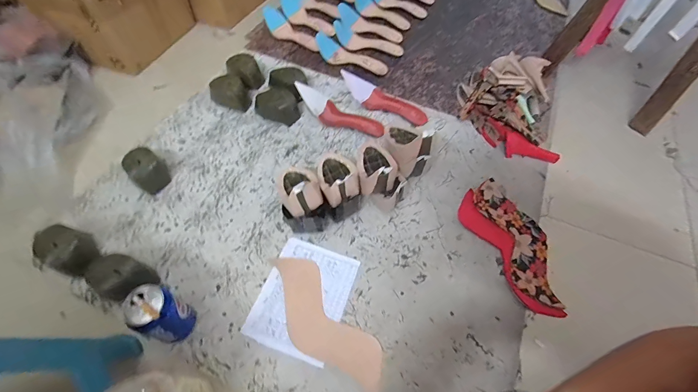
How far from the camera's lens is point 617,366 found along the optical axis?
308 mm

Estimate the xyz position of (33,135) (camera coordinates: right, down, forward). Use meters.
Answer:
(-0.660, -0.127, 0.668)

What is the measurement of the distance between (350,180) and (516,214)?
36.1 centimetres

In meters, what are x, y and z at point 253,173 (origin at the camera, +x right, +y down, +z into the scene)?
(-0.215, -0.051, 0.717)

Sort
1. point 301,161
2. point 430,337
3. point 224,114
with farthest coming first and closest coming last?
point 224,114 → point 301,161 → point 430,337

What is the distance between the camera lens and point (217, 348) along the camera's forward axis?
518 millimetres

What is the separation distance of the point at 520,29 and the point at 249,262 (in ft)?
3.753

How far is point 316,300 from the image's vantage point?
561 mm

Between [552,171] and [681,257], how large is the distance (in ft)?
0.911

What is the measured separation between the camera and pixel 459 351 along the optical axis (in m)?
0.526

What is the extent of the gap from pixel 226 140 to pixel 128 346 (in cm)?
46.4

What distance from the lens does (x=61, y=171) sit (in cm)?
66.7

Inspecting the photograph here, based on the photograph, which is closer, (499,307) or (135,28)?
(499,307)

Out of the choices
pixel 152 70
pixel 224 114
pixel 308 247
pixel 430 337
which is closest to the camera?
pixel 430 337

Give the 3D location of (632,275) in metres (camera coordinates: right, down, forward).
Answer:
(0.578, 0.162, 0.652)

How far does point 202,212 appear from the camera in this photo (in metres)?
0.659

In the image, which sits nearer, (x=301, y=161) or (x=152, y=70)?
(x=301, y=161)

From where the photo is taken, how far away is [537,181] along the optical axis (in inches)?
28.82

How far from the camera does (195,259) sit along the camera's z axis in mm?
604

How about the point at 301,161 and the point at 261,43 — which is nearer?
the point at 301,161

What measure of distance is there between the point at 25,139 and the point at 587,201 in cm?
120.8

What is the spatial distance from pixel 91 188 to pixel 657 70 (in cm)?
150.1

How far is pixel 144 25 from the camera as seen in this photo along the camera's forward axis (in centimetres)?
86.5
